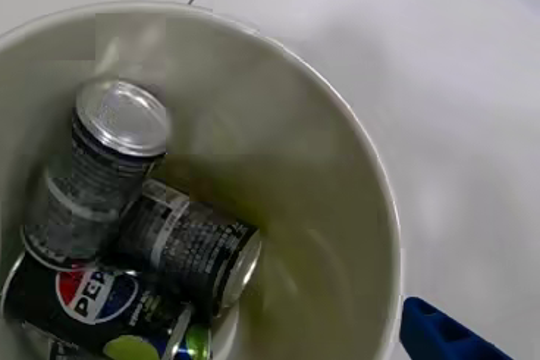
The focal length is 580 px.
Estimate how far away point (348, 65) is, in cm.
53.2
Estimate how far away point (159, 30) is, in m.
0.286
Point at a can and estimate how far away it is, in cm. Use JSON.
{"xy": [109, 143], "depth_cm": 29.2}
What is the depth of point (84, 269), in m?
0.334
